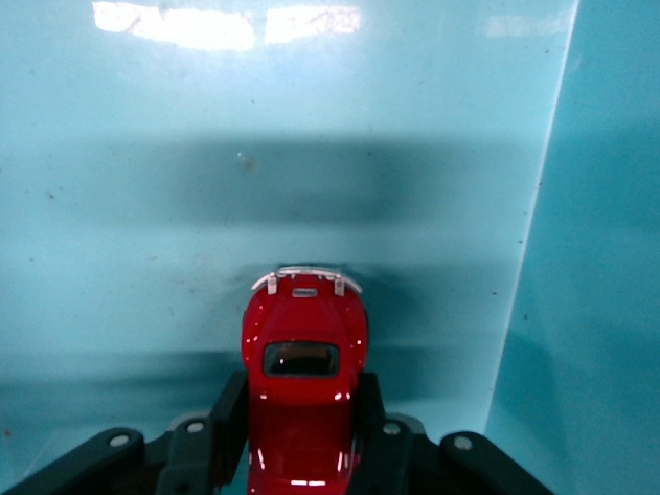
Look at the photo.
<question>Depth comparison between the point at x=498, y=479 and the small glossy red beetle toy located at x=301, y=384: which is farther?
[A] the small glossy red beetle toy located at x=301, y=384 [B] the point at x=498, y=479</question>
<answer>A</answer>
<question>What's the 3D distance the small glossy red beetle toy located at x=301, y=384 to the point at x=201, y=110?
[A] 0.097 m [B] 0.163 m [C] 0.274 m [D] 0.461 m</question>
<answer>A</answer>
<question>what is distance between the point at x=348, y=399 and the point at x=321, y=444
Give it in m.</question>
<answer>0.017 m</answer>
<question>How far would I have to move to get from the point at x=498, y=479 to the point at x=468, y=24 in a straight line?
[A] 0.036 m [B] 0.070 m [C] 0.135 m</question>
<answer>C</answer>
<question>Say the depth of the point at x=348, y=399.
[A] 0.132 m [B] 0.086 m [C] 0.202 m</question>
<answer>A</answer>
